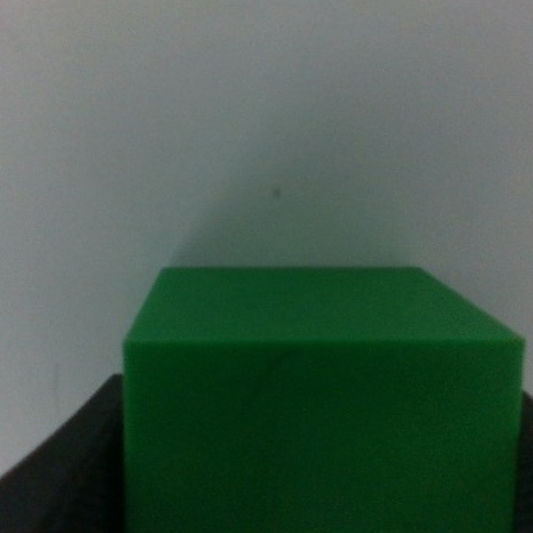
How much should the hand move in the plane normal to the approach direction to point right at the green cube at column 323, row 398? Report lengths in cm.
0.1 cm to the right / 1.8 cm up
